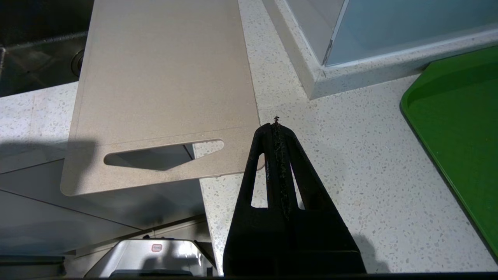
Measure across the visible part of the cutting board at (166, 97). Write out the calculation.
Real span ≈ 25.2 cm
Edge pixels: (76, 97), (254, 97)
Apparent span = 254 - 76 = 178 px
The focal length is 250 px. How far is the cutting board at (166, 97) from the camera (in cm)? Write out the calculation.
Depth = focal length * real span / apparent span = 250 * 25.2 / 178 = 35.4 cm
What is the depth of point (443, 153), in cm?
30.8
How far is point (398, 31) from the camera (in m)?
0.29
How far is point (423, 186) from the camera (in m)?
0.29
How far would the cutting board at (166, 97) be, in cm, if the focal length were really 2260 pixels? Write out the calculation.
Depth = focal length * real span / apparent span = 2260 * 25.2 / 178 = 320.0 cm
